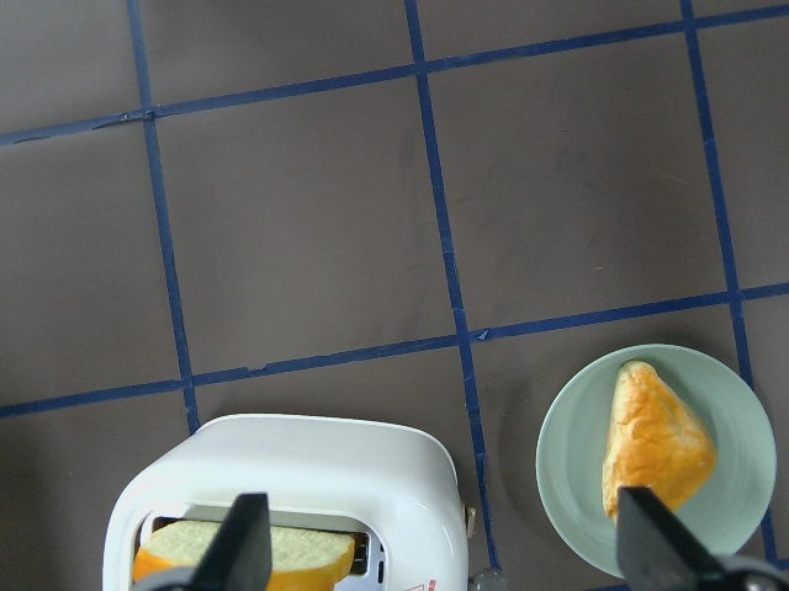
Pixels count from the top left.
Input: In this image, how far are the gripper's fingertips from the toaster at 371,480? [mm] Roughly is fine.
Output: 202 mm.
Input: Work out how much the end effector should move sideways and vertically to point at the plate at 724,514. [mm] Roughly is fine.
Output: Right by 270 mm and down by 161 mm.
Input: Along the gripper's pointing direction, would the plate at 724,514 lie beyond a 200 mm advance? Reply YES or NO.
Output: YES.
